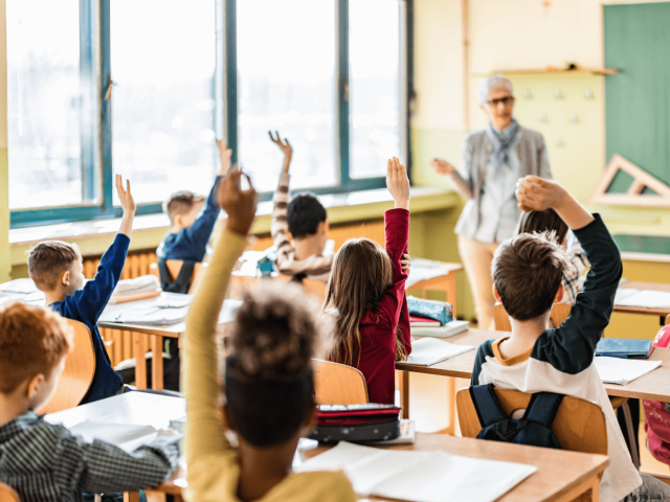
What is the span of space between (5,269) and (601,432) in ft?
9.84

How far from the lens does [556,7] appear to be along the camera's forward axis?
591 centimetres

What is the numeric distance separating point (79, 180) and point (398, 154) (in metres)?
2.79

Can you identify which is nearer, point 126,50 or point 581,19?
point 126,50

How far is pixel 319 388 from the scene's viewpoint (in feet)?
7.43

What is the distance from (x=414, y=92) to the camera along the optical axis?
269 inches

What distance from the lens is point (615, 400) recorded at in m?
3.18

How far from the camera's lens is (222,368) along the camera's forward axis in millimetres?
1209

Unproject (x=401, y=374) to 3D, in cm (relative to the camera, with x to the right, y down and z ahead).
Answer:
(25, 47, 351)

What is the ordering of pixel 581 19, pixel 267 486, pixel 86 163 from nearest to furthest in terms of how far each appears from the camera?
pixel 267 486 → pixel 86 163 → pixel 581 19

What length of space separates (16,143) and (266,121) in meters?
1.78

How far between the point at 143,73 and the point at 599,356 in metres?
3.15

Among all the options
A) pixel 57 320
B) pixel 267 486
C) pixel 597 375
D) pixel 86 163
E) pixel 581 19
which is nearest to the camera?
pixel 267 486

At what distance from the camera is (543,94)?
19.6 feet

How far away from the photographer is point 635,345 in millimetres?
2789

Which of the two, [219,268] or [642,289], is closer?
[219,268]

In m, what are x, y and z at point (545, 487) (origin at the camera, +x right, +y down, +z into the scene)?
(0.36, 0.40, 1.56)

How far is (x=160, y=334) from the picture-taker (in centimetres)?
326

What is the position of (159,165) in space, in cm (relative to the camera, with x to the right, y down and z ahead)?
(-97, -47, 513)

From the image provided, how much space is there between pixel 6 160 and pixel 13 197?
41cm

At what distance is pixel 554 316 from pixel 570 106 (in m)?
2.86

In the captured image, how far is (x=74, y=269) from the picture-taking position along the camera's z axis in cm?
292

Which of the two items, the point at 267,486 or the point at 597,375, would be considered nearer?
the point at 267,486
